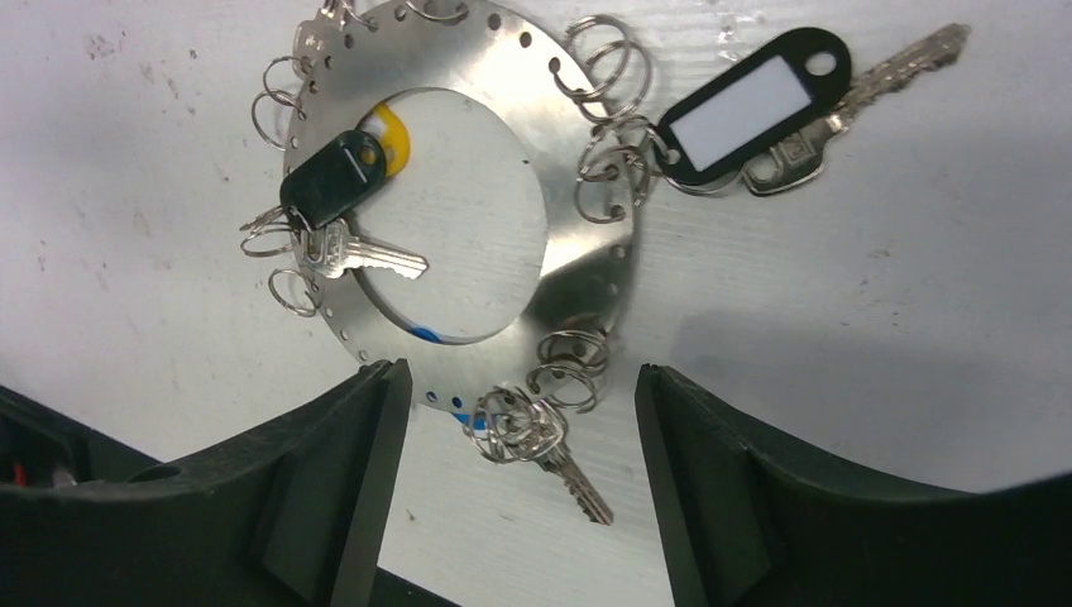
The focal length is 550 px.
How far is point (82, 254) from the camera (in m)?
0.30
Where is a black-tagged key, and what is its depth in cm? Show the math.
Position in the image: (340, 176)
Edge pixels: (314, 155), (352, 207)
Size in the image = √((352 − 314)² + (207 − 155)²) = 64 px
Physical size ≈ 2.3 cm
Depth = focal length × physical size ÷ size in the image = 550 × 2.3 ÷ 64 = 19.8 cm
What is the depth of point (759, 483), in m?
0.07
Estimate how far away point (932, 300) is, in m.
0.13
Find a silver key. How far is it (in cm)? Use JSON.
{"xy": [932, 53], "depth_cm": 11.9}
